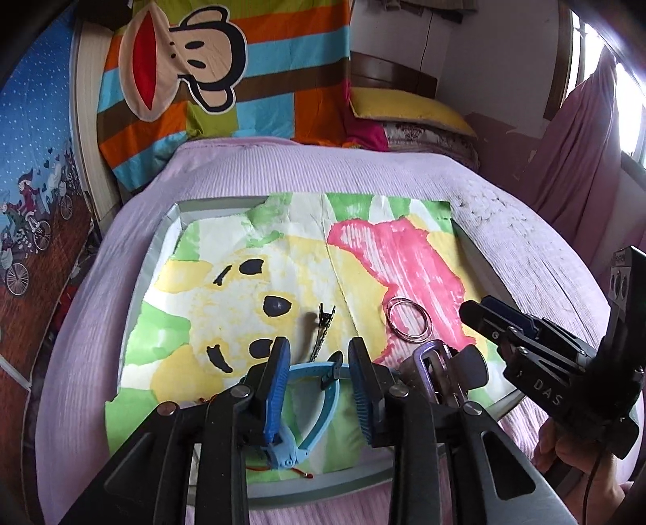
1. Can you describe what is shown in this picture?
Black gripper jaws reach over a painted yellow, green and pink picture on a lilac bed, with a light-blue curved band, a metal ring and a purple clip nearby, while a hand holds a black device at the right.
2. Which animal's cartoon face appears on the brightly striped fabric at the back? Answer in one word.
Monkey
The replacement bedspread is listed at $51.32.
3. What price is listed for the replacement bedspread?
The replacement bedspread is listed at $51.32.
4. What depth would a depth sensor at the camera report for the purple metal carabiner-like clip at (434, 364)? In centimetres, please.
15.6
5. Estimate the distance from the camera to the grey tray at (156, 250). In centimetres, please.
17.8
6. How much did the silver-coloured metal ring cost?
I can't tell what the ring cost from the photo.
